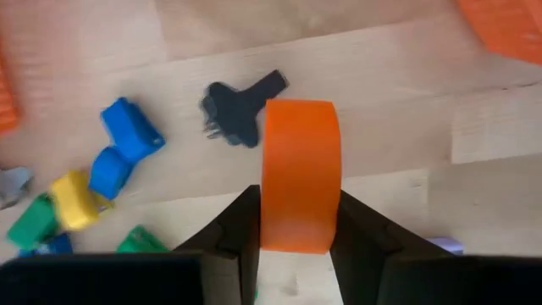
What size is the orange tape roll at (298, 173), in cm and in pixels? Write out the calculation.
Real size: about 5.0 cm
Edges: (297, 252), (305, 101)
Size in the image = sqrt((305 - 297)^2 + (252 - 101)^2) = 151 px
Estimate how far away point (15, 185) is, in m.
0.191
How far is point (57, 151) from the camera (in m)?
0.189
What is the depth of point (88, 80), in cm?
17.5
